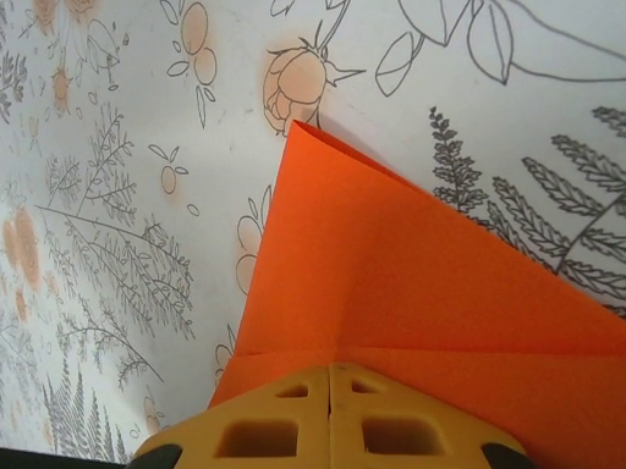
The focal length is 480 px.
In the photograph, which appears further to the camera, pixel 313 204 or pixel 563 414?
pixel 313 204

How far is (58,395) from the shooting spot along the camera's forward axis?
0.27 metres

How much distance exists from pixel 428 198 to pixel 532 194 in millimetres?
15

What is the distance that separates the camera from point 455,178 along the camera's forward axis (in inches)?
2.79

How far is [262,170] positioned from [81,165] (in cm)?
11.5

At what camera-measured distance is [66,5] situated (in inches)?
6.79

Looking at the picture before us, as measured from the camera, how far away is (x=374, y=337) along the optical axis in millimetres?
85

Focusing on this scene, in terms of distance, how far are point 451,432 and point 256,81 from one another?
75mm

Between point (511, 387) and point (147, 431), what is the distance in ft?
0.50

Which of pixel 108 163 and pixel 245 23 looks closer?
pixel 245 23

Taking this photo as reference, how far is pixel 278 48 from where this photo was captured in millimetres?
94

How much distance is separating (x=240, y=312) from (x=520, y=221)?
7.5 centimetres

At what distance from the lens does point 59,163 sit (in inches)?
8.14

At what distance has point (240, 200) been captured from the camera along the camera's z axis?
11.2 cm

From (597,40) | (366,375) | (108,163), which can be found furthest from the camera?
(108,163)

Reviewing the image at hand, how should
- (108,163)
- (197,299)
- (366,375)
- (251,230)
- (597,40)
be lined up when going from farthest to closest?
(108,163), (197,299), (251,230), (366,375), (597,40)

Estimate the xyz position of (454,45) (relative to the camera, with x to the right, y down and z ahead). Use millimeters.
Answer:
(20, -27, 67)

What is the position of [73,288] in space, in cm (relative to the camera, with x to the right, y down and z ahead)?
(-10.7, 2.4, 21.9)

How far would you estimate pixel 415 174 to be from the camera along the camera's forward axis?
0.249 feet

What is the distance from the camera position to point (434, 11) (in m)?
0.07

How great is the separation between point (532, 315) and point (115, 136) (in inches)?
5.52

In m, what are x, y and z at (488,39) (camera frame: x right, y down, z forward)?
(0.024, -0.026, 0.063)
